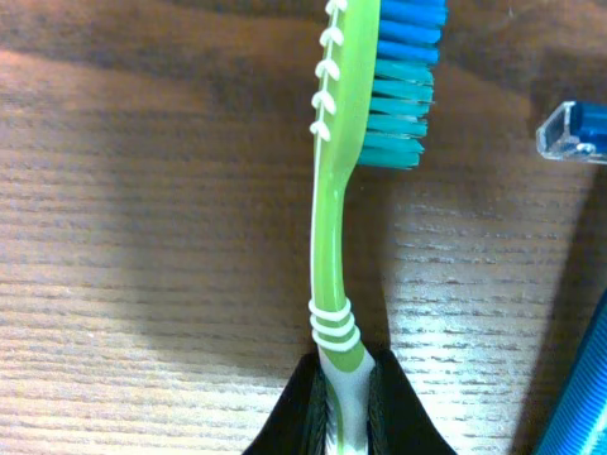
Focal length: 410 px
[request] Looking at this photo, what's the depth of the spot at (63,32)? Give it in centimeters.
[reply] 7.3 cm.
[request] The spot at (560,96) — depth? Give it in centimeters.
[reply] 7.0 cm.
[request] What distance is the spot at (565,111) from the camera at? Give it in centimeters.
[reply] 6.7 cm.
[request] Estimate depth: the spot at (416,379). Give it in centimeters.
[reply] 9.5 cm.
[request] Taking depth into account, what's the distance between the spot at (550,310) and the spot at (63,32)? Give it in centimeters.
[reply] 10.9 cm.
